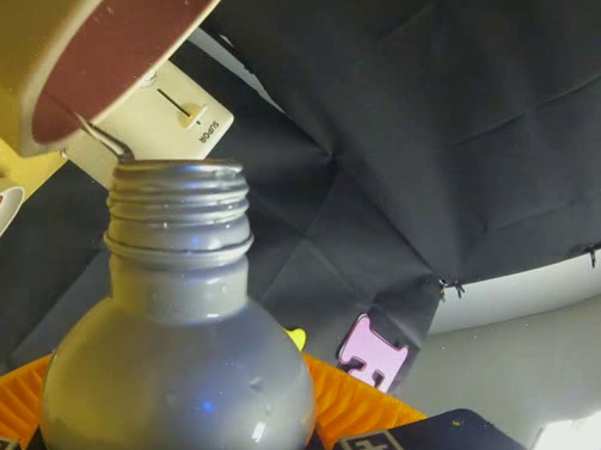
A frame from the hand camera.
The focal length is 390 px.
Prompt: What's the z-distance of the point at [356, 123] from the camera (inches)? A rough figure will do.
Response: about 41 inches

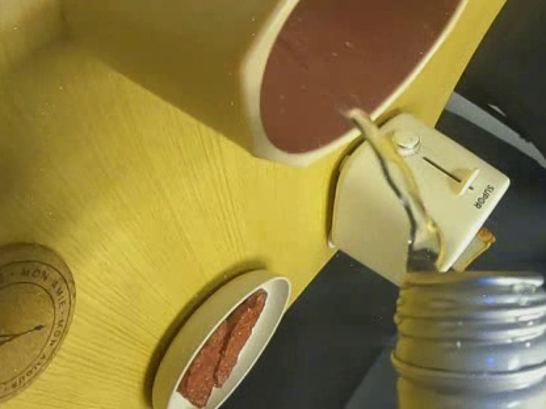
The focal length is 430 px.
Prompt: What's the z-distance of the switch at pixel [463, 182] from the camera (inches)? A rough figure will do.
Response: about 15 inches

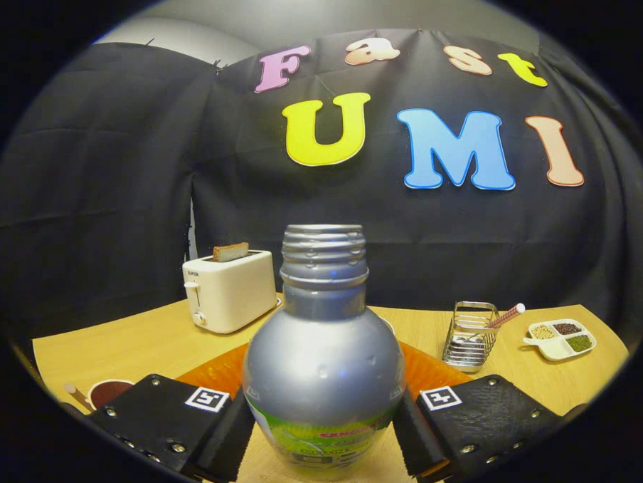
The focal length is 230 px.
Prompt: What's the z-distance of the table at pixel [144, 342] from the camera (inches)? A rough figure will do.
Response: about 13 inches

